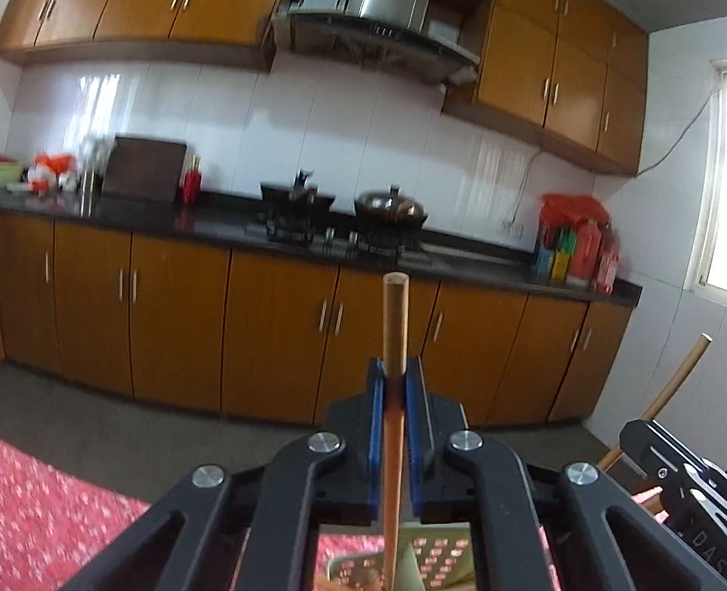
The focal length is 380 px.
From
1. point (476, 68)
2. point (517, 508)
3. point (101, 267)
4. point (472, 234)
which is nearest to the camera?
point (517, 508)

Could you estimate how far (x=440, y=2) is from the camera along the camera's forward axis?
1.497m

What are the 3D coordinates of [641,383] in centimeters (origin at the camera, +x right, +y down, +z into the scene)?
(139.3, 47.0, 148.4)

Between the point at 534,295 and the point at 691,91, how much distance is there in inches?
58.45

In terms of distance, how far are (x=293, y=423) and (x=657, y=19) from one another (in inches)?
114.80

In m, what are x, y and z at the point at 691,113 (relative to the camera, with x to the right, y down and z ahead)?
(1.677, -0.929, 1.203)

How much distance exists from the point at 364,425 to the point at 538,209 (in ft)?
7.191

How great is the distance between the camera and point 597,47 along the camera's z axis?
1.365 metres

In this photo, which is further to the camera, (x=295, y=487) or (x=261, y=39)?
(x=261, y=39)

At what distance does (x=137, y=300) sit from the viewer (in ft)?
3.888

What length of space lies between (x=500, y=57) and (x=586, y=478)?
1.751m

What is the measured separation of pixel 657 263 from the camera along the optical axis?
148.1 cm

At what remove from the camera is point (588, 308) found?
1545mm

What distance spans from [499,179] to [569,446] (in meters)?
1.484

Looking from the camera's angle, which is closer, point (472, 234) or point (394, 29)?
point (394, 29)

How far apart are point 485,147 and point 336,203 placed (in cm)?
84.9

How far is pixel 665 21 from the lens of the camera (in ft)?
3.861

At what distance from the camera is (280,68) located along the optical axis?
1.528 meters

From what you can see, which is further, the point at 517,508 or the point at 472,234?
the point at 472,234

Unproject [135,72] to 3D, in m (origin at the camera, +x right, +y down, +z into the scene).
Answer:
(-1.182, -1.092, 1.391)

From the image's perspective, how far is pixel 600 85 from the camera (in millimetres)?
1430

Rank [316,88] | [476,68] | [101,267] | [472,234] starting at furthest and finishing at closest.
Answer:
[472,234] → [316,88] → [476,68] → [101,267]

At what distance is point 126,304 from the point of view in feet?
3.872
